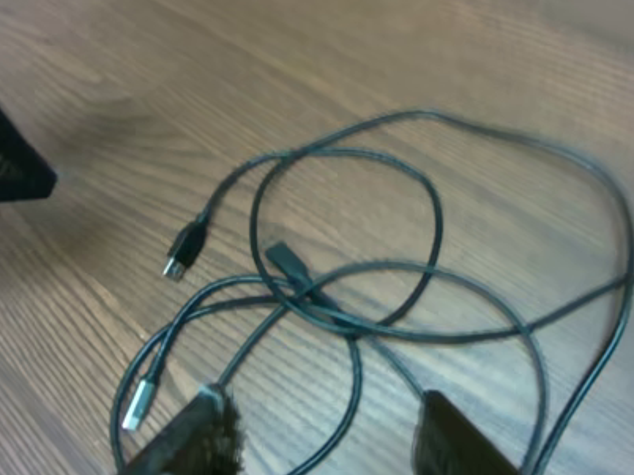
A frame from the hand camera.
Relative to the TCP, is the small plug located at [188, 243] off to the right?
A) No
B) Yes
A

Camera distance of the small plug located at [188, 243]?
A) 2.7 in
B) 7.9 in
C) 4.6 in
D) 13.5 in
D

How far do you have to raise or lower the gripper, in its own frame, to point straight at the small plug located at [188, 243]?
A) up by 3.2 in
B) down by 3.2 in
B

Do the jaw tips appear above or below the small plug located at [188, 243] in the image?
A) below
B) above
A

